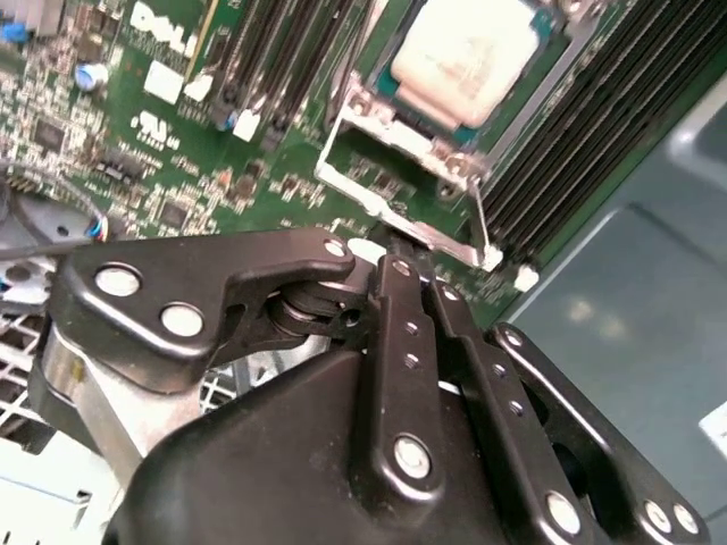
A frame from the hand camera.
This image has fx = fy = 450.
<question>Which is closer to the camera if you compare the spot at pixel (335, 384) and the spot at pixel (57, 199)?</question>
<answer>Closer: the spot at pixel (335, 384)</answer>
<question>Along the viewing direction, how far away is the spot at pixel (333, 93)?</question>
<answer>Depth: 17.6 cm.</answer>
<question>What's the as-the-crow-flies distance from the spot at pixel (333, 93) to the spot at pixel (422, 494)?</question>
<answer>Roughly 15.5 cm in a straight line.</answer>
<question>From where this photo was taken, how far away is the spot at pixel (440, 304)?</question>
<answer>It's 11.9 cm away.</answer>
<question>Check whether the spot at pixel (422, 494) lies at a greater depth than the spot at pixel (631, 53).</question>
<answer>Nope.</answer>
